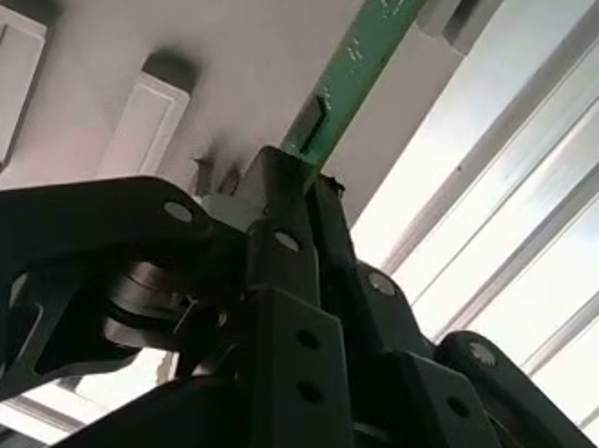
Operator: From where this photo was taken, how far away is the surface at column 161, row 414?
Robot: 8.1 centimeters
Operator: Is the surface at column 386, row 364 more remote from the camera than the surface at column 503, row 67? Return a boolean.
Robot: false
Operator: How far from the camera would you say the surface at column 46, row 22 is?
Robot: 21.7 centimeters
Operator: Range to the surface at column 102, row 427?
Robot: 7.6 centimeters
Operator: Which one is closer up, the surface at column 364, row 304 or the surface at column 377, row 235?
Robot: the surface at column 364, row 304
